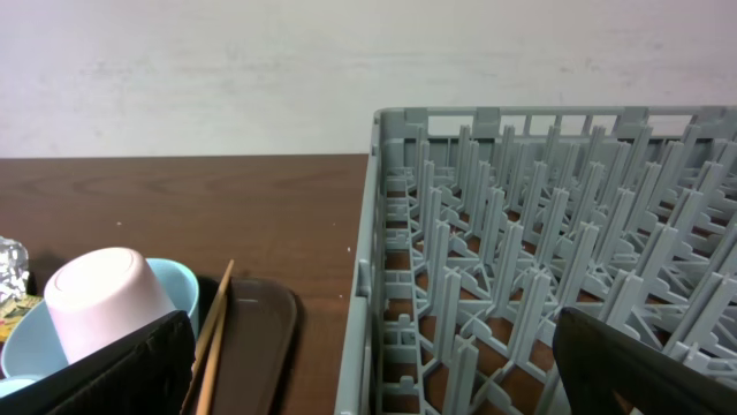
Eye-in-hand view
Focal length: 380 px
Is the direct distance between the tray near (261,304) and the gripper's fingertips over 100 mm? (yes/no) yes
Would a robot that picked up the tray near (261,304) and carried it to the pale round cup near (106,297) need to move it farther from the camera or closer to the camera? closer
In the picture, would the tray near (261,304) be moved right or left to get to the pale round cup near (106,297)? left
